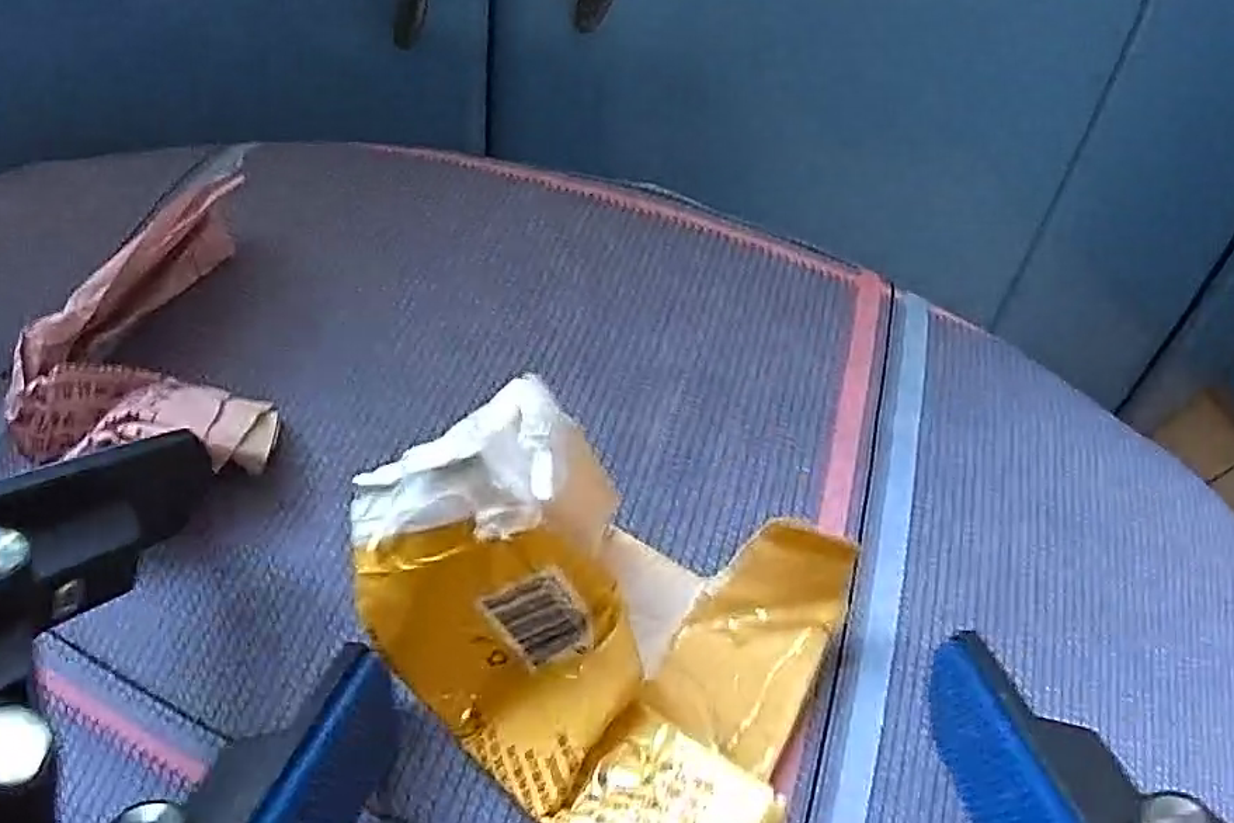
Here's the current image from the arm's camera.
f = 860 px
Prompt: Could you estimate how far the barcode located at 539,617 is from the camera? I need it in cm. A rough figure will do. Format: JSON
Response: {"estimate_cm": 11}

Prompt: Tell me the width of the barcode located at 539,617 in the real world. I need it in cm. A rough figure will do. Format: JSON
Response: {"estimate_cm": 1}

